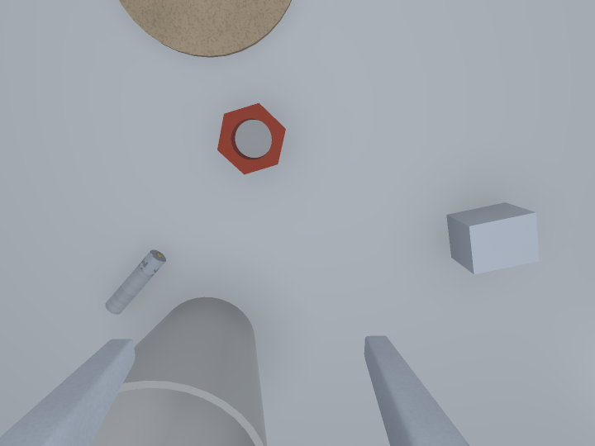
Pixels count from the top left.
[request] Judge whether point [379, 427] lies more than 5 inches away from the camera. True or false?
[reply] True.
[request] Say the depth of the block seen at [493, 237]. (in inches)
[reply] 7.9 inches.
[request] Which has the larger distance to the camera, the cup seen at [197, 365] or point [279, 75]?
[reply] Point [279, 75].
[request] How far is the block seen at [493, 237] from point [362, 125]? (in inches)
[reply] 3.6 inches.
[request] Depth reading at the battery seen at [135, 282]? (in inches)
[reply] 8.6 inches.
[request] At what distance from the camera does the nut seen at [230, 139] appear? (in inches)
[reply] 7.7 inches.
